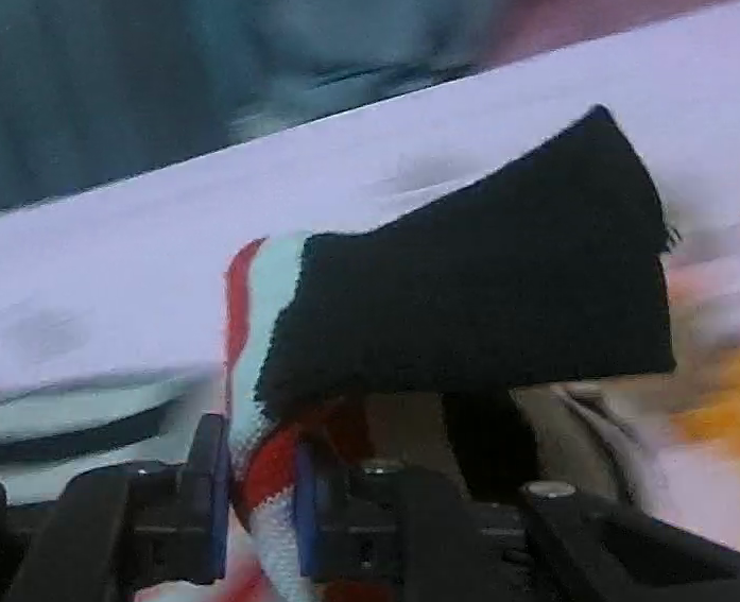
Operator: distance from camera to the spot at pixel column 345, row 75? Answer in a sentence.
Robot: The depth of the spot at pixel column 345, row 75 is 145.1 cm.
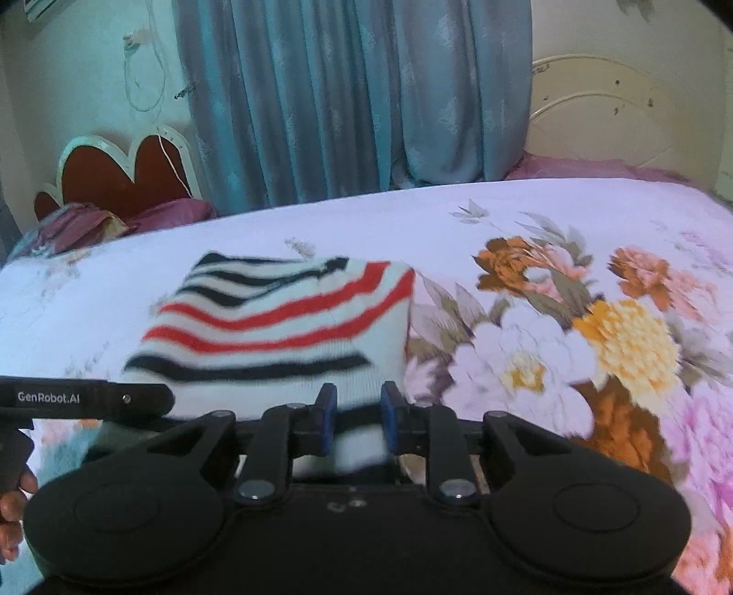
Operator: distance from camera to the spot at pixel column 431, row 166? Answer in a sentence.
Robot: The depth of the spot at pixel column 431, row 166 is 134.7 cm.
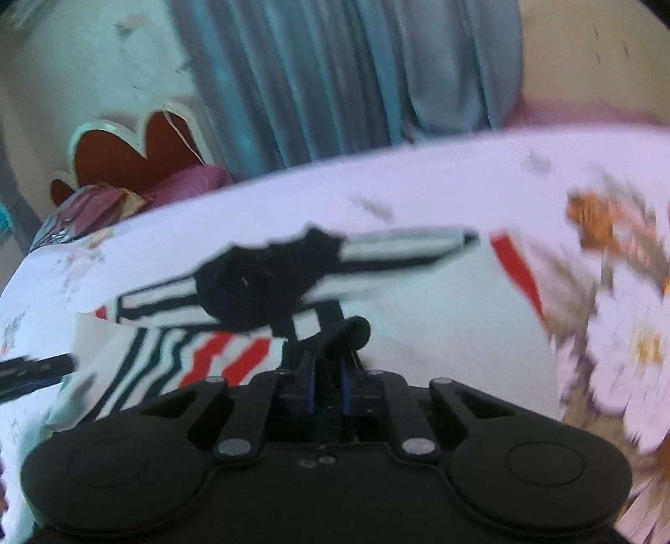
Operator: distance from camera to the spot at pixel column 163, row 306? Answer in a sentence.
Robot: The depth of the spot at pixel column 163, row 306 is 29.8 cm.
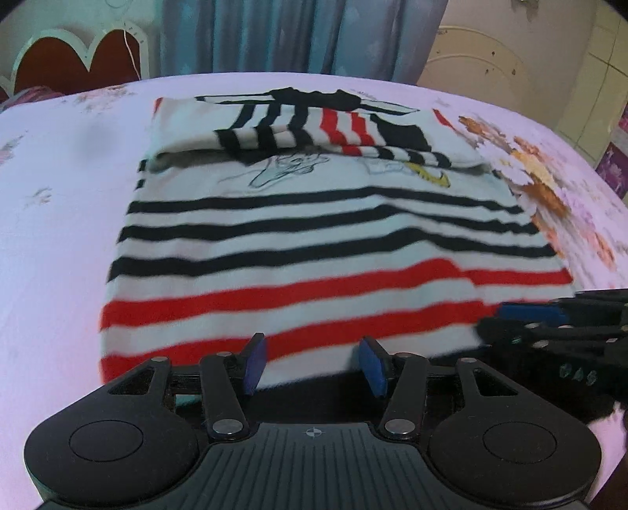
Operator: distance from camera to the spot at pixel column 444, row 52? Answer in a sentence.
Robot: The depth of the spot at pixel column 444, row 52 is 136.8 cm.
